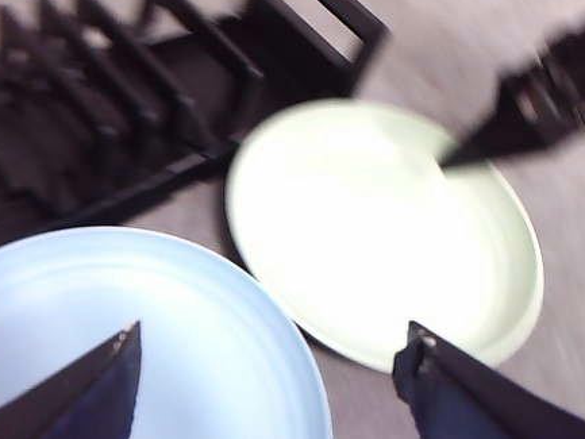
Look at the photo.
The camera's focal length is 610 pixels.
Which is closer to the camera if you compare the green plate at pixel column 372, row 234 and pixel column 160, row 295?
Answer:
Looks like pixel column 160, row 295.
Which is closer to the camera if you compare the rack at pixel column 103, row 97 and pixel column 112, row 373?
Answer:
Looks like pixel column 112, row 373.
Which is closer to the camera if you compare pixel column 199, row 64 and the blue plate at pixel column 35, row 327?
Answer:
Looks like the blue plate at pixel column 35, row 327.
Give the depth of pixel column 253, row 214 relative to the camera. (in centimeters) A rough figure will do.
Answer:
Roughly 36 cm from the viewpoint.
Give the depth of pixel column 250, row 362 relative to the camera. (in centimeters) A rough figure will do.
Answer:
Close to 32 cm.
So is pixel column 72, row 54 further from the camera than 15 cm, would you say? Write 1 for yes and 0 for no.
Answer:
1
